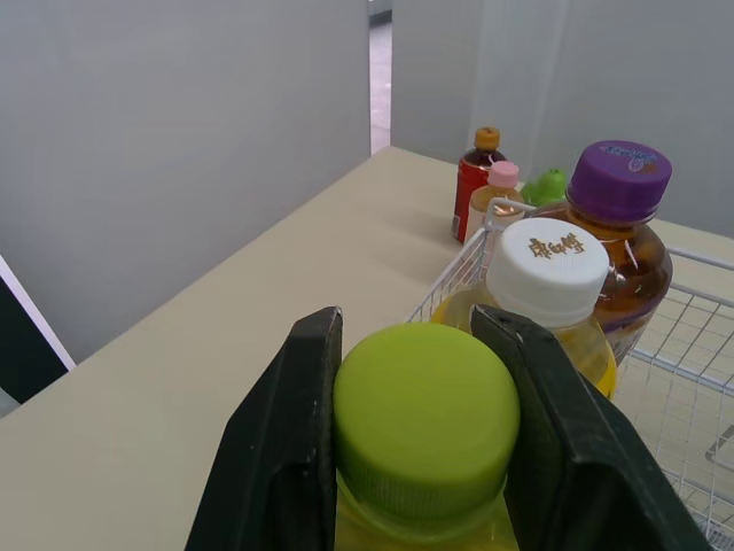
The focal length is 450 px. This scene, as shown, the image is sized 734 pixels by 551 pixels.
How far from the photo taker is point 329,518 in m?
0.06

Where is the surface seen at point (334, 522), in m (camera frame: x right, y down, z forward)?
(-0.005, 0.036, 0.065)

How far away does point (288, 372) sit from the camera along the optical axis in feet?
0.23

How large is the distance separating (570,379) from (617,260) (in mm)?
126

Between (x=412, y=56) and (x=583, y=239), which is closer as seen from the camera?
(x=583, y=239)

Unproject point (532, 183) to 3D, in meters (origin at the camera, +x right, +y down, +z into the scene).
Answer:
(0.220, -0.125, 0.604)

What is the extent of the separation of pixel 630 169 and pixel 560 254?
0.07 meters

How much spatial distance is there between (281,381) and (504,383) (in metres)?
0.04

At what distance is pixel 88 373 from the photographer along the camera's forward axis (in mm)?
473

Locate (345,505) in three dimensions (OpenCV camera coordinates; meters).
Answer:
(-0.004, 0.038, 0.075)

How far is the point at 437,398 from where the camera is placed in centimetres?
7.1

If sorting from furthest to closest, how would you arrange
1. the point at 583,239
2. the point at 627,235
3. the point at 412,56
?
the point at 412,56 → the point at 627,235 → the point at 583,239

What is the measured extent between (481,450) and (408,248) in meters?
0.54

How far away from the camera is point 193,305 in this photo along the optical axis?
1.786ft

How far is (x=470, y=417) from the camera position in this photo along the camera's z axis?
0.225 ft

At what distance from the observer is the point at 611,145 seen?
0.17 meters

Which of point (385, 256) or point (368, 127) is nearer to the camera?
point (385, 256)

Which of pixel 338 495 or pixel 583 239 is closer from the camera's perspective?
pixel 338 495

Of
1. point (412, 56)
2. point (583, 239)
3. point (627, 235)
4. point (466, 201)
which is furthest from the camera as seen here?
point (412, 56)

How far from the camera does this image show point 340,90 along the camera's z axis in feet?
2.65

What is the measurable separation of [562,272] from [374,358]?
57mm

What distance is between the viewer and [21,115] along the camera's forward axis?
1.513 feet
